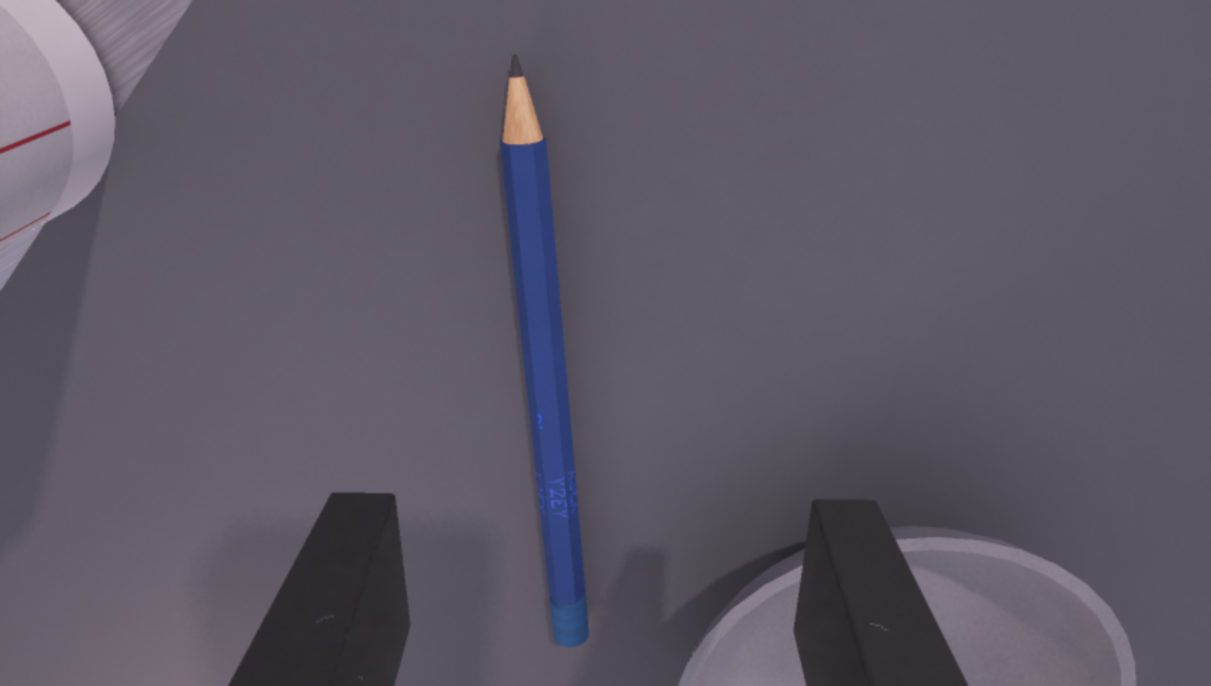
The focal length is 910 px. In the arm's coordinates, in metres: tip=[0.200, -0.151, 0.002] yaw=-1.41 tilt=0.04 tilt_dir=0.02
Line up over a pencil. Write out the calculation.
Pencil: at (544, 358)
Going straight down, the gripper lands at: (604, 341)
Error right in the image ~ -0.012 m
Error up in the image ~ 0.000 m
Image right, in the arm's axes = (cos(yaw), sin(yaw)) = (cos(-1.41), sin(-1.41)) = (0.160, -0.987)
Image up, in the arm's axes = (-sin(yaw), cos(yaw)) = (0.987, 0.160)
Move = error right * image right + error up * image up = -0.012 * (0.160, -0.987) + 0.000 * (0.987, 0.160) = (-0.002, 0.012) m
Goal = tip + move = (0.200, -0.151) + (-0.002, 0.012) = (0.198, -0.139) m
Length of the move = sqrt((-0.002)**2 + 0.012**2) = 0.012 m
Lined up already (within 0.02 m)? 0.012 < 0.02, so yes
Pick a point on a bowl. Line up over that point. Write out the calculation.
Bowl: at (970, 605)
Going straight down, the gripper lands at: (604, 341)
Error right in the image ~ 0.087 m
Error up in the image ~ -0.065 m
Image right, in the arm's axes = (cos(yaw), sin(yaw)) = (cos(-1.41), sin(-1.41)) = (0.160, -0.987)
Image up, in the arm's axes = (-sin(yaw), cos(yaw)) = (0.987, 0.160)
Move = error right * image right + error up * image up = 0.087 * (0.160, -0.987) + (-0.065) * (0.987, 0.160) = (-0.050, -0.096) m
Goal = tip + move = (0.200, -0.151) + (-0.050, -0.096) = (0.150, -0.247) m
Length of the move = sqrt((-0.050)**2 + (-0.096)**2) = 0.108 m
Lined up already (within 0.02 m)? 0.108 >= 0.02, so no
